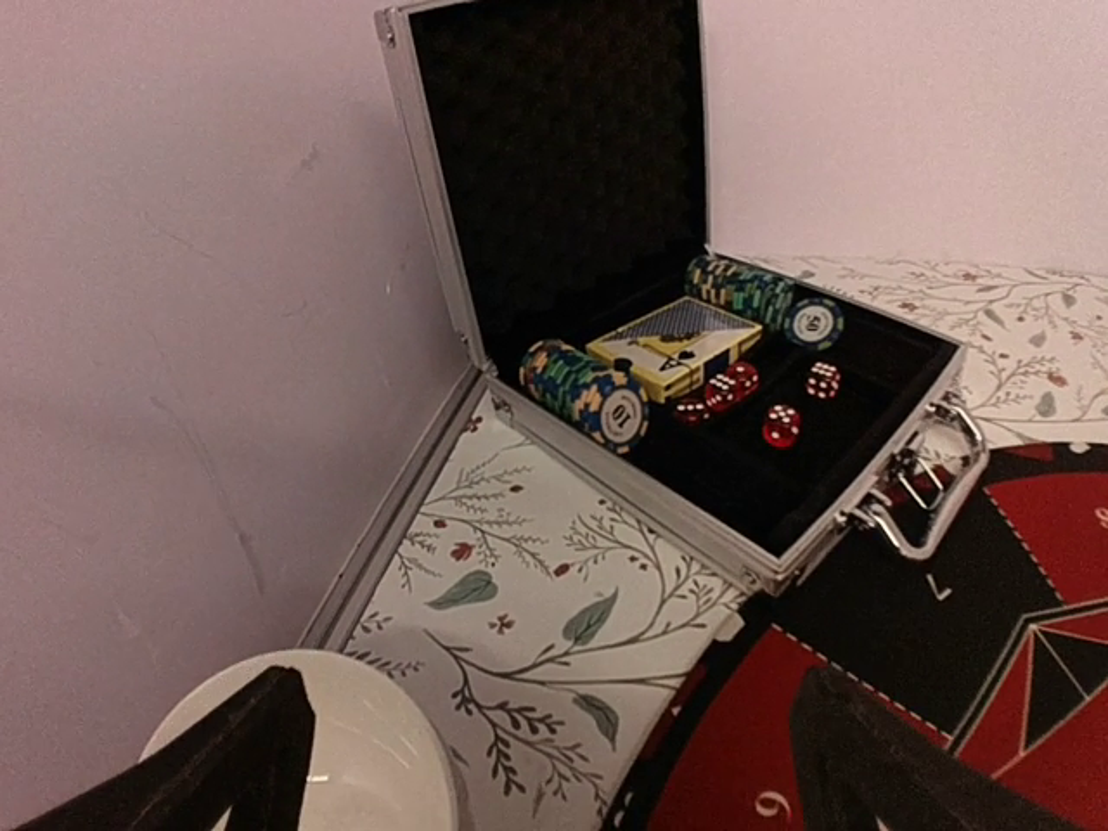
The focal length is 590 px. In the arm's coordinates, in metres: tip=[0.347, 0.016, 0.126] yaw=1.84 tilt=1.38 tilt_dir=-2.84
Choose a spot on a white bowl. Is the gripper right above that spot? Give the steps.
White bowl: pixel (378, 774)
Where the gripper would land: below the image
Offset right in the image ≈ -0.068 m
Offset up in the image ≈ 0.013 m
Image right, in the arm's axes = (cos(yaw), sin(yaw)) = (cos(1.84), sin(1.84)) = (-0.266, 0.964)
Image up, in the arm's axes = (-sin(yaw), cos(yaw)) = (-0.964, -0.266)
Move = offset right × image right + offset up × image up = -0.068 × (-0.266, 0.964) + 0.013 × (-0.964, -0.266) = (0.006, -0.069) m
New position = tip + move = (0.347, 0.016) + (0.006, -0.069) = (0.353, -0.053) m
Length of the move = √(0.006² + (-0.069)²) = 0.069 m
Lined up (within 0.02 m)? 0.069 ≥ 0.02, so no
